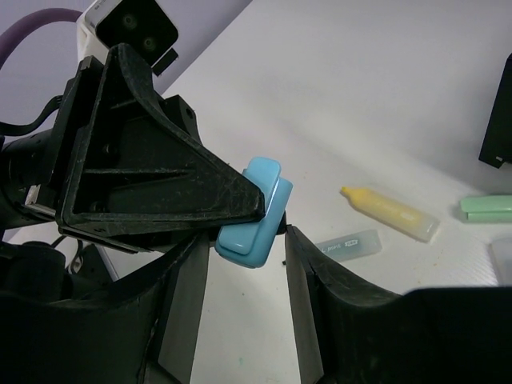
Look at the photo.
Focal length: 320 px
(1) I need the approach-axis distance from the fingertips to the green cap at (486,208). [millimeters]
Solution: ~84 millimeters
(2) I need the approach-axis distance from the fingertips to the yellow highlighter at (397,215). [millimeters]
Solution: ~99 millimeters
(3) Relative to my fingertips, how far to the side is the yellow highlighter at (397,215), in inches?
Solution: right: 5.6 inches
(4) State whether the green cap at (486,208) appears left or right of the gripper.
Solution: right
